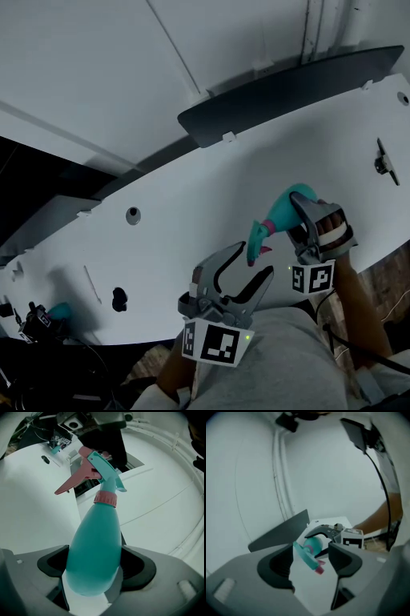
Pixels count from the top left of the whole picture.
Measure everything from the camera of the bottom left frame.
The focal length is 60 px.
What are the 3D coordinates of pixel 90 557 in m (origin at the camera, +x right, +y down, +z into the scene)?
(-0.012, 0.052, 0.062)

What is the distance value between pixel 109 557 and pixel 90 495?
30.07 inches

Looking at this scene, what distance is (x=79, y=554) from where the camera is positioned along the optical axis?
2.56 inches

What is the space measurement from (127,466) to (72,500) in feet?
3.39

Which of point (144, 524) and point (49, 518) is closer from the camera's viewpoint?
point (49, 518)

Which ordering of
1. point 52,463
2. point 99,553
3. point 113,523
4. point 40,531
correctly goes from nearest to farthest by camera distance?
point 99,553, point 113,523, point 40,531, point 52,463

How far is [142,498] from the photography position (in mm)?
582

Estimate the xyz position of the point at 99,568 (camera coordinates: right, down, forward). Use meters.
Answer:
(-0.001, 0.064, 0.058)

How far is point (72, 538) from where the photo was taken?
0.31 metres

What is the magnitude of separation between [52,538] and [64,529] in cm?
9.5

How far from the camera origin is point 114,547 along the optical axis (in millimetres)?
75

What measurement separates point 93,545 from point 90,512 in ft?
0.16

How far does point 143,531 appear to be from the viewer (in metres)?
0.53

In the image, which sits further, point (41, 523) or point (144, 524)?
point (144, 524)

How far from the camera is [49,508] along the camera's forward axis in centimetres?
24.3

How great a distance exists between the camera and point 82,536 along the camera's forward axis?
0.08m

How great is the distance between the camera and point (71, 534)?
323 mm
